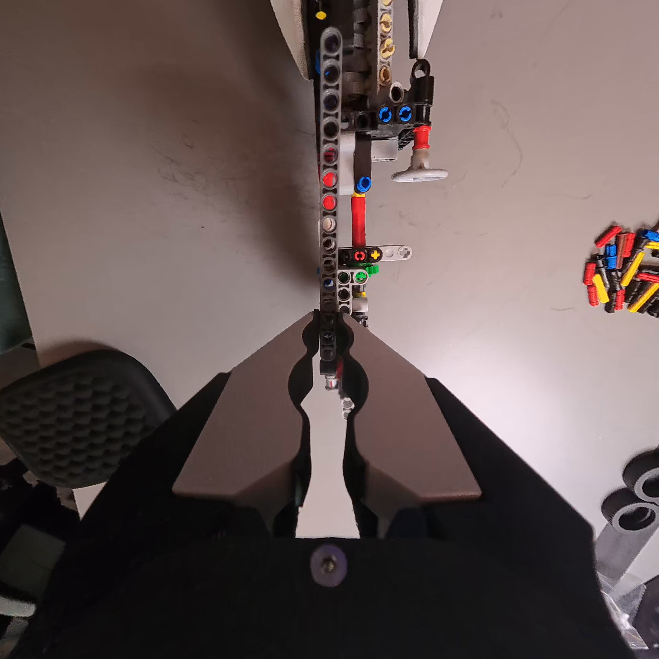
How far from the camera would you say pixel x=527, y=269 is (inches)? 9.1 in
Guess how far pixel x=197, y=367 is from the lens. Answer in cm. 28.4 cm
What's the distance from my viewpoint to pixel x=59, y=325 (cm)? 28.0 cm
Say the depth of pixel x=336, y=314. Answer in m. 0.142 m
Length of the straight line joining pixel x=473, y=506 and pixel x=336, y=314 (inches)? 3.8 in
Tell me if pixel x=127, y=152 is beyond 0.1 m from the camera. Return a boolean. true
